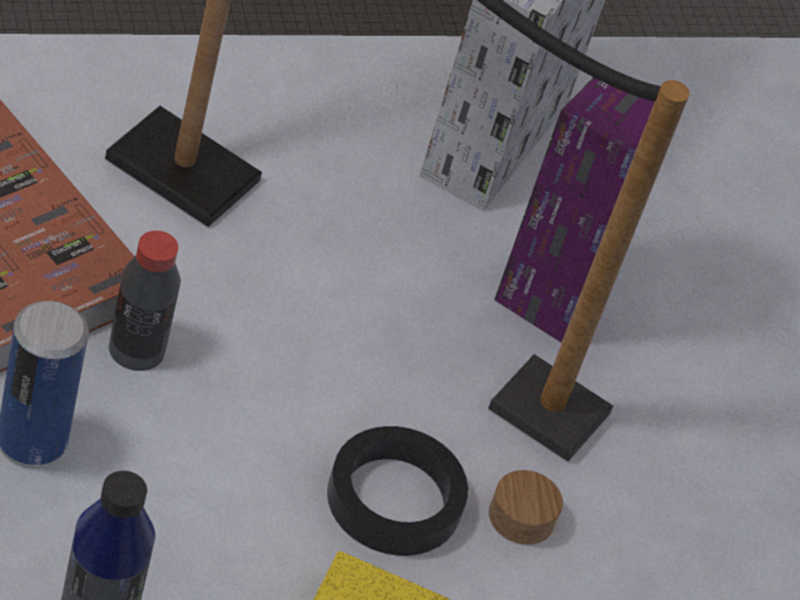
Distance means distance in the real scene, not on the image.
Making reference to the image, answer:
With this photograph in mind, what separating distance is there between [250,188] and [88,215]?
15.7cm

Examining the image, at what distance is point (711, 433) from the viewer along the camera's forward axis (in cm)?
219.9

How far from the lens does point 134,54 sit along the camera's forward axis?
2345 mm

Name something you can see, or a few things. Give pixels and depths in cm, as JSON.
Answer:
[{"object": "can", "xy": [42, 382], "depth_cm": 196.4}]

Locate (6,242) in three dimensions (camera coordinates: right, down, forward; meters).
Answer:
(-0.304, -0.044, 2.134)

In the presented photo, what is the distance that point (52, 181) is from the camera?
218.6 cm

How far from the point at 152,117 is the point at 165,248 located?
0.858 ft

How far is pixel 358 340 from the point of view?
2.187m

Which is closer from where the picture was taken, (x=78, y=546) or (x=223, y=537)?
(x=78, y=546)

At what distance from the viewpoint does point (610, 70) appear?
1935mm

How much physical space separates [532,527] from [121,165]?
46.5cm

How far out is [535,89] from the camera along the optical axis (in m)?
2.242

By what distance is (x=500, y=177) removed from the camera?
229.9 cm

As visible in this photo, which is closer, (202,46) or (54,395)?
(54,395)

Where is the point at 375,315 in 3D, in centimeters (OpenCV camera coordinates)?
(-2.0, 1.2, 220.8)

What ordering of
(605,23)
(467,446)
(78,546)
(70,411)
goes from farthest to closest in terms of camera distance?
(605,23) > (467,446) > (70,411) > (78,546)

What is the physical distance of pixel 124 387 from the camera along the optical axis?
2108 millimetres

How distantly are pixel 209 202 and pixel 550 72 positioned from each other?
0.981 feet
